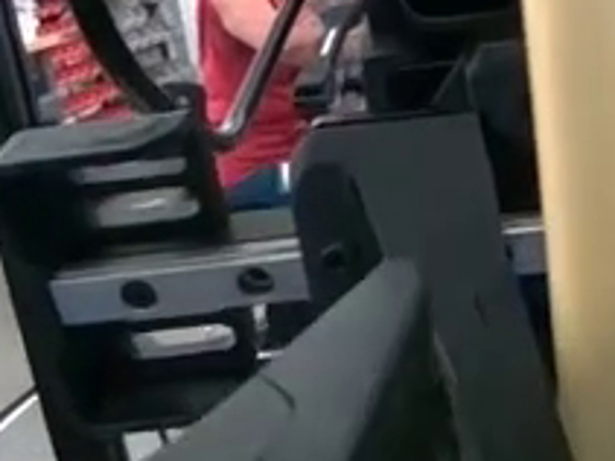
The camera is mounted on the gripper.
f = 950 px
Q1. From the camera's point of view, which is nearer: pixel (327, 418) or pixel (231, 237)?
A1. pixel (327, 418)

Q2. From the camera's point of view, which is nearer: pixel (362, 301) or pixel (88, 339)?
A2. pixel (362, 301)

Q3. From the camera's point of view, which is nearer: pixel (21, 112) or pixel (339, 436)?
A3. pixel (339, 436)

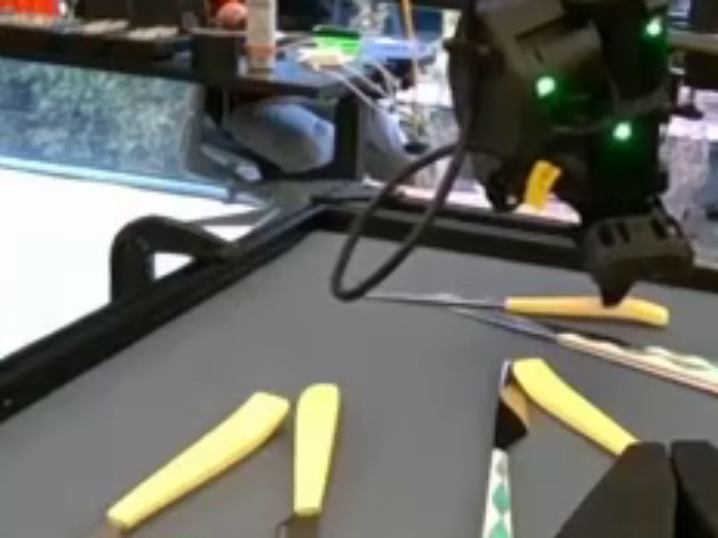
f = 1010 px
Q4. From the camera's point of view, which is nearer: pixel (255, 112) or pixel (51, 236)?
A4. pixel (255, 112)

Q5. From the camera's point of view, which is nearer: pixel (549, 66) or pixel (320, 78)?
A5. pixel (549, 66)

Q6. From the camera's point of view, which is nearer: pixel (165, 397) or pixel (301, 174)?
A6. pixel (165, 397)

